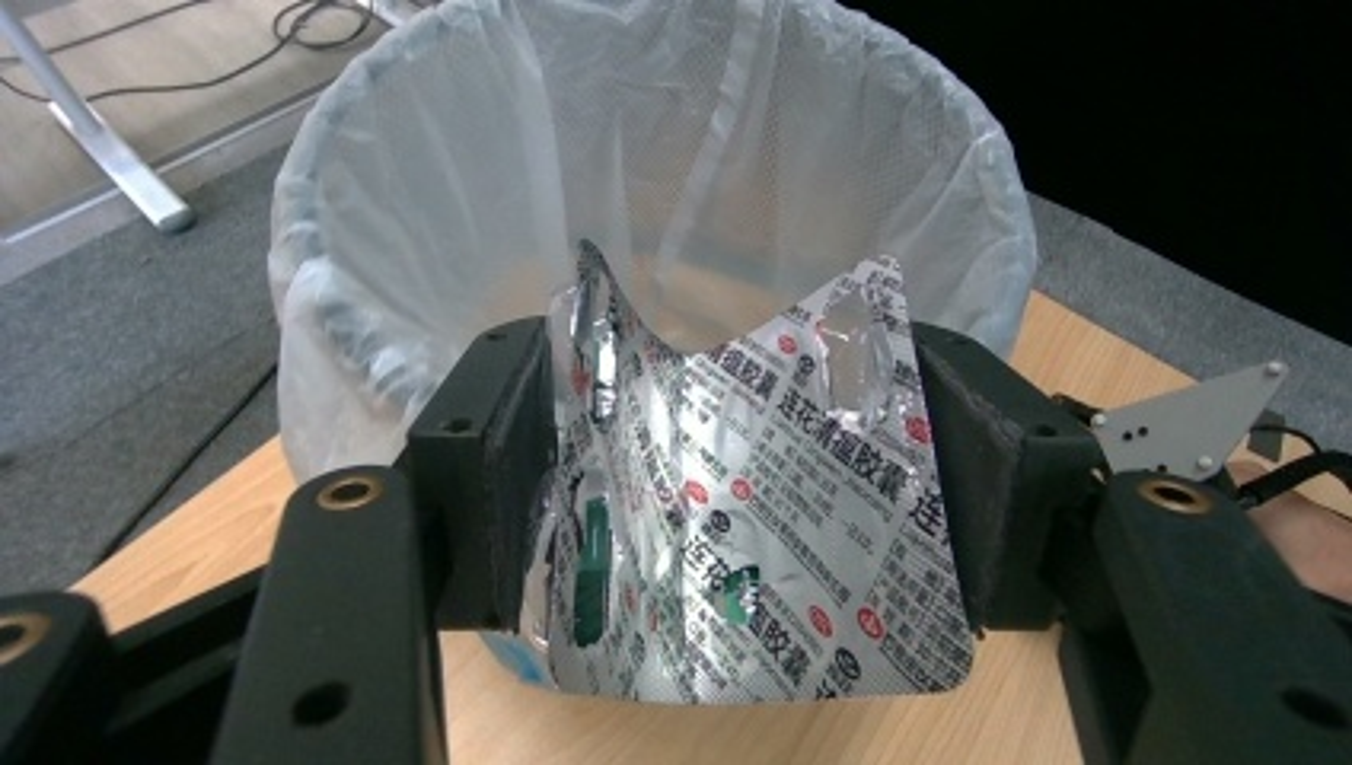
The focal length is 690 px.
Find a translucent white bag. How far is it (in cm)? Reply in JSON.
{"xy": [734, 135], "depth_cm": 33.0}
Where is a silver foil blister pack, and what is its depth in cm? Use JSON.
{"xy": [744, 581], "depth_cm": 9.2}
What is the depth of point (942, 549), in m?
0.087
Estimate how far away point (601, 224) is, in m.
0.379
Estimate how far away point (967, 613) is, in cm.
8.7
